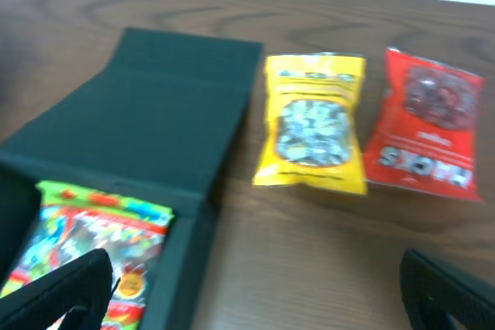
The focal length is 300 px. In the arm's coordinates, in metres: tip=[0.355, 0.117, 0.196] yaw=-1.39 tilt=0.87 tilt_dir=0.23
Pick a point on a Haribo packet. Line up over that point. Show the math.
Haribo packet: at (312, 156)
Spot straight below the gripper: (264, 292)
Offset right in the image ≈ 0.051 m
Offset up in the image ≈ 0.129 m
Image right, in the arm's axes = (cos(yaw), sin(yaw)) = (cos(-1.39), sin(-1.39)) = (0.180, -0.984)
Image up, in the arm's axes = (-sin(yaw), cos(yaw)) = (0.984, 0.180)
Move = offset right × image right + offset up × image up = 0.051 × (0.180, -0.984) + 0.129 × (0.984, 0.180) = (0.136, -0.027) m
New position = tip + move = (0.355, 0.117) + (0.136, -0.027) = (0.491, 0.090) m
Distance to move = √(0.136² + (-0.027)²) = 0.139 m
Lined up to begin with (within 0.02 m)? 0.139 ≥ 0.02, so no
